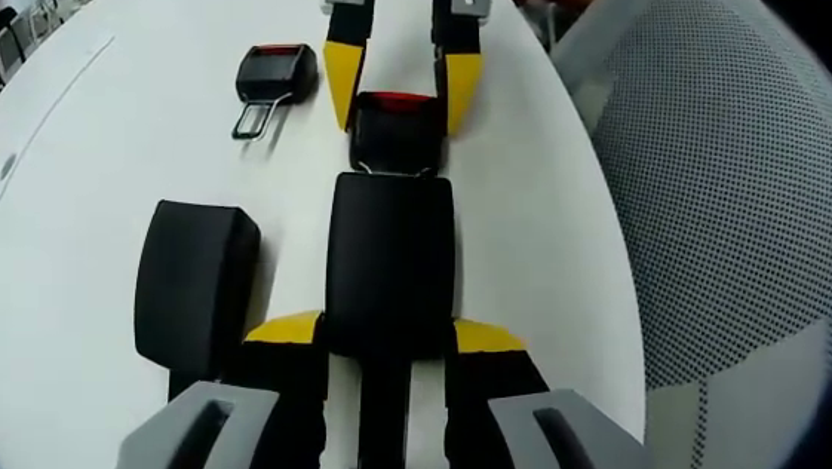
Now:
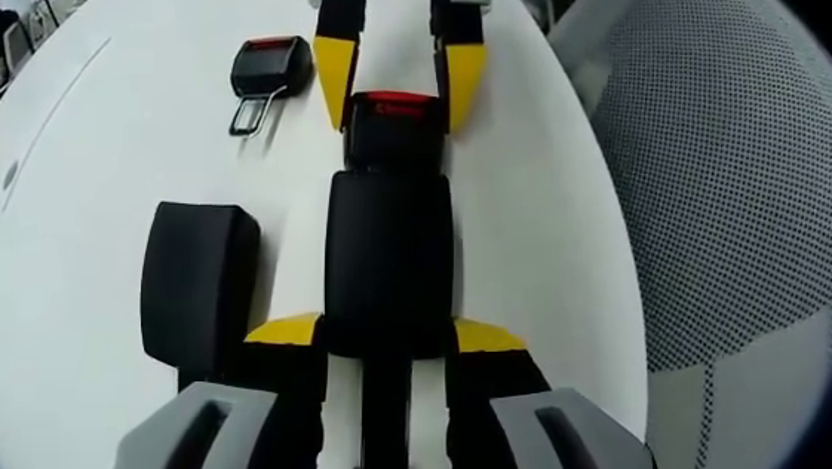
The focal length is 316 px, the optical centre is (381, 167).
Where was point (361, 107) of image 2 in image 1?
[365, 110]
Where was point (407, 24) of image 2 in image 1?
[408, 33]
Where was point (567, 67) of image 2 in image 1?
[566, 82]
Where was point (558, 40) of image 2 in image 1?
[559, 58]
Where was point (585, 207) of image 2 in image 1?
[584, 220]
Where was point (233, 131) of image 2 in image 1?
[236, 135]
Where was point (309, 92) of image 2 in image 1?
[313, 100]
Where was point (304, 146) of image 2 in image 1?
[307, 152]
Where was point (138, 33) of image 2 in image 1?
[143, 33]
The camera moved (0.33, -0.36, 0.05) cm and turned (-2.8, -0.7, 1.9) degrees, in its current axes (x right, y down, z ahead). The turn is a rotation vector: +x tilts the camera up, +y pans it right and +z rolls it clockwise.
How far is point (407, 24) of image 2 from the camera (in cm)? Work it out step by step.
In image 1: (408, 33)
Lens distortion: too large to triangulate
Depth ≈ 25.7 cm
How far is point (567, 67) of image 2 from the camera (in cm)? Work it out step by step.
In image 1: (566, 82)
Lens distortion: too large to triangulate
Depth ≈ 25.6 cm
